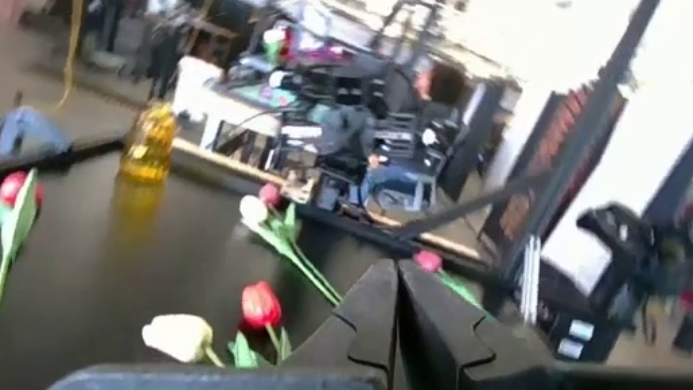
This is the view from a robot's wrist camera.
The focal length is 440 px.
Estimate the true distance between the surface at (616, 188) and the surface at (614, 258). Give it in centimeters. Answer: 214.3 centimeters
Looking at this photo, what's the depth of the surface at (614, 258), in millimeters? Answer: 821 millimeters
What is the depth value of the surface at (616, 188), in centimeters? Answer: 262.3 centimeters
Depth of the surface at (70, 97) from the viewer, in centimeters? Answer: 409.3 centimeters
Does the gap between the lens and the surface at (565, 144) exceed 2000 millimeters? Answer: nope
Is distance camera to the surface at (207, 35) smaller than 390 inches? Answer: yep
